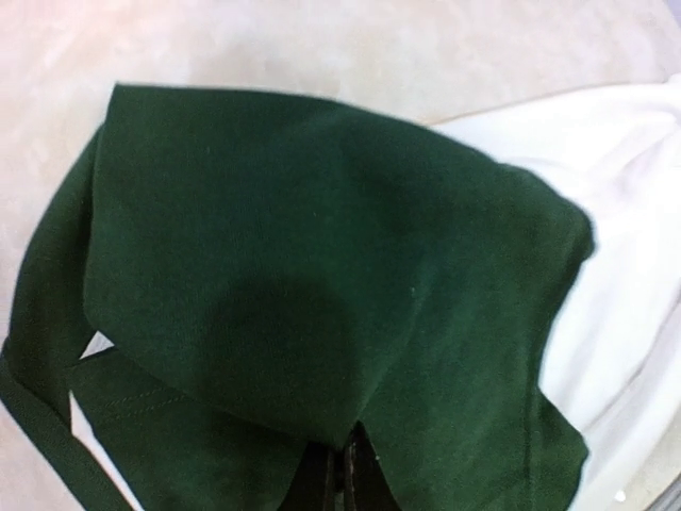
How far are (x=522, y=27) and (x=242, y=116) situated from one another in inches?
8.05

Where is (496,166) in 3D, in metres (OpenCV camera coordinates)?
(0.074, -0.039, 0.156)

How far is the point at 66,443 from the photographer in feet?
0.369

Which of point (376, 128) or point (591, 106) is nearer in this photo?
point (376, 128)

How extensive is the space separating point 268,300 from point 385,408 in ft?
0.205

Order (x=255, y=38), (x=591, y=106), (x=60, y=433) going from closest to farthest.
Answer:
(x=60, y=433) → (x=255, y=38) → (x=591, y=106)

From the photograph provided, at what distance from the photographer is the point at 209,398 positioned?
0.121 meters

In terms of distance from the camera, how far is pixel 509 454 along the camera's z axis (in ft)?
0.456

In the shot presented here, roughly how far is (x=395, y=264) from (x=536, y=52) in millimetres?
188

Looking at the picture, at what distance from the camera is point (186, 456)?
0.119 m

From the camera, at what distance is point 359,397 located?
0.124m

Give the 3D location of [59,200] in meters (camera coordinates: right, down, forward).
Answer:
(-0.116, -0.021, 0.120)

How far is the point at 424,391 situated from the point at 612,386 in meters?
0.147

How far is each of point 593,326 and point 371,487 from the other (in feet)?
0.597

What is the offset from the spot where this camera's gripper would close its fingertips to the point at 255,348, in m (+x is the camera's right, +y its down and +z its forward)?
(-0.030, -0.017, 0.033)

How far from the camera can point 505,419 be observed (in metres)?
0.142

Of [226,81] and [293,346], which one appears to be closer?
[293,346]

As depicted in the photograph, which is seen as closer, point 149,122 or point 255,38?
point 149,122

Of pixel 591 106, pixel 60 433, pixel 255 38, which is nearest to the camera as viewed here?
pixel 60 433

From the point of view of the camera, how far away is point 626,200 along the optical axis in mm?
194

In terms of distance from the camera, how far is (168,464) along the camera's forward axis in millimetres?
117

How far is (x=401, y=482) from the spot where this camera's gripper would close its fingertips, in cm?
6.3

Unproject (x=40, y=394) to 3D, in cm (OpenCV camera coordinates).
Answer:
(-12.8, 6.2, 11.1)

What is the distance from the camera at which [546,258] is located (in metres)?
0.149

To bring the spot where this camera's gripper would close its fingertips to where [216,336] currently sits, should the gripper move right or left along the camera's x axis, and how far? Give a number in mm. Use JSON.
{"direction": "left", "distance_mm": 44}

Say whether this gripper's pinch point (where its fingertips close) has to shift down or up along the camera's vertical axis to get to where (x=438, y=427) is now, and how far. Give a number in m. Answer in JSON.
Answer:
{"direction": "down", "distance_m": 0.021}

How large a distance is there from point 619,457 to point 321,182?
0.267 meters
